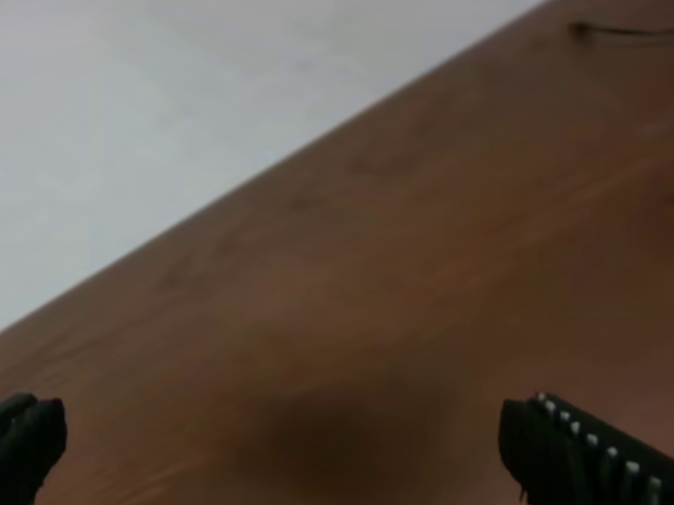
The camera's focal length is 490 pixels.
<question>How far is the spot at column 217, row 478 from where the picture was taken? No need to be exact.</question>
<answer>About 17 inches.</answer>
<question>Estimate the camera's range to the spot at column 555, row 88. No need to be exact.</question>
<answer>About 25 inches.</answer>
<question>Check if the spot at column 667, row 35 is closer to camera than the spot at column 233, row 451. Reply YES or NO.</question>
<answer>NO.</answer>
